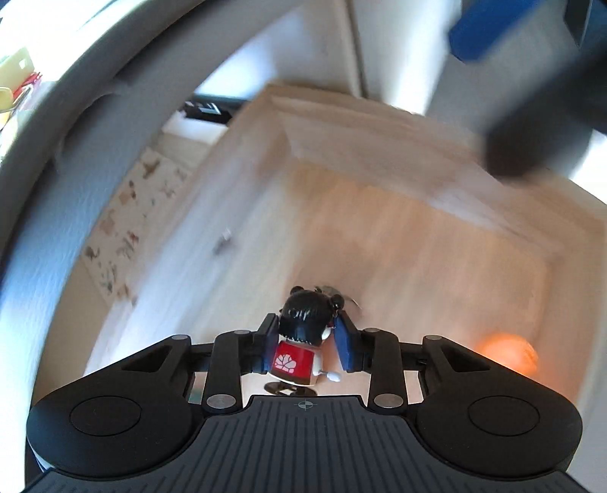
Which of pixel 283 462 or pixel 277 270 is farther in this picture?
pixel 277 270

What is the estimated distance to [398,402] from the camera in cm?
6.4

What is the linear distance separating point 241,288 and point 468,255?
0.446 ft

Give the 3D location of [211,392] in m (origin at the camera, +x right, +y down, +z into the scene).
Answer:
(-0.022, 0.032, 0.069)

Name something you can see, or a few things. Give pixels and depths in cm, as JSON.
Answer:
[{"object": "open drawer", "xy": [398, 243], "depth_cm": 16.0}]

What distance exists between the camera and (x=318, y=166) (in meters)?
0.190

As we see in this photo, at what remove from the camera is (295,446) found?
0.165ft

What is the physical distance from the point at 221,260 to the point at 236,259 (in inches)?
0.42

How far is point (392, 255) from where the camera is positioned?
0.159 metres

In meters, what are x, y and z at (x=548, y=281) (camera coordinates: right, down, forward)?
(0.150, 0.008, 0.127)

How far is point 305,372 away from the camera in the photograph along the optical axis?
13.0cm

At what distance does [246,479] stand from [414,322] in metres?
0.126

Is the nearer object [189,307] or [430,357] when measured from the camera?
[430,357]

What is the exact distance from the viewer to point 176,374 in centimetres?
7.6

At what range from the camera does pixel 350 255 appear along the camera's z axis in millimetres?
166

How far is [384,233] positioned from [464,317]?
0.218ft

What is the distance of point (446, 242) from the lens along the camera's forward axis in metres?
0.152

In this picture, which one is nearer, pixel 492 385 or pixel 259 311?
pixel 492 385
